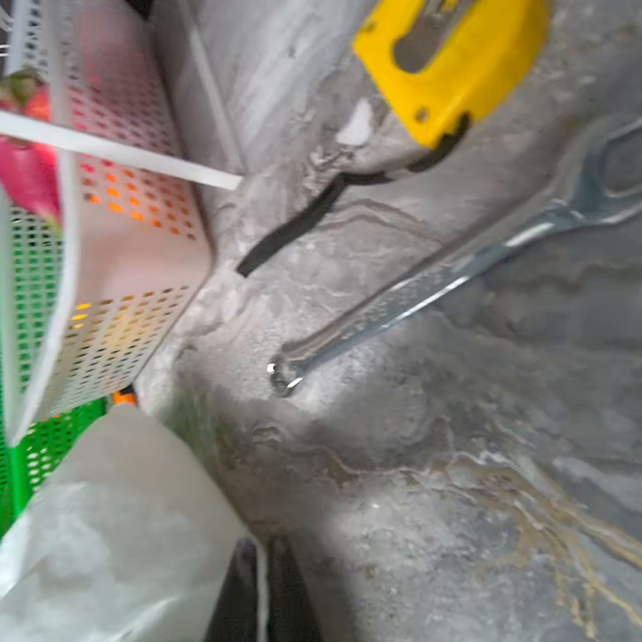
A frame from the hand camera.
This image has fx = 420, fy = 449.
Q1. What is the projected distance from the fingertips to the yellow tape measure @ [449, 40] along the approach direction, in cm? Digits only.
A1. 9.7

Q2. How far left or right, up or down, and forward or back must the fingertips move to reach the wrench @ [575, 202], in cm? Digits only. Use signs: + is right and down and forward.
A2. 9.6, -6.0, 6.5

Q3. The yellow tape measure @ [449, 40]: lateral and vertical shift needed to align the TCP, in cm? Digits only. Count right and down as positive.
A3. 6.3, -10.1

